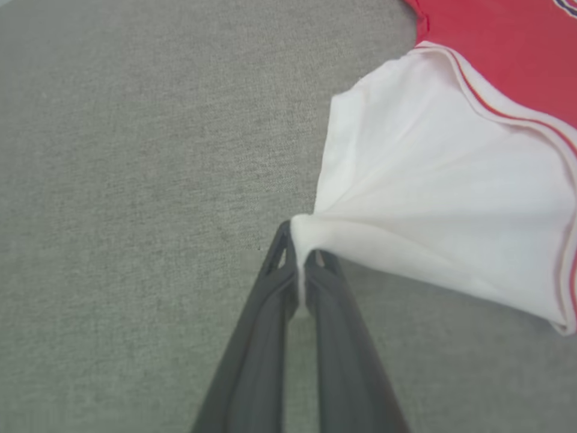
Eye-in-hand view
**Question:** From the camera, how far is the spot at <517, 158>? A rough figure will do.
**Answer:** 127 millimeters

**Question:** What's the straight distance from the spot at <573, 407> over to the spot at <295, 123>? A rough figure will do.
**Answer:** 174 millimeters

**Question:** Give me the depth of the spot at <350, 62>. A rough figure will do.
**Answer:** 168 millimeters

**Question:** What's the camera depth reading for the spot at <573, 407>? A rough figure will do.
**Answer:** 100 millimeters

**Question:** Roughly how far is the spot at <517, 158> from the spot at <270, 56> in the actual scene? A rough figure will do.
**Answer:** 151 millimeters

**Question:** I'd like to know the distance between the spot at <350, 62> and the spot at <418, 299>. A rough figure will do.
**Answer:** 136 millimeters

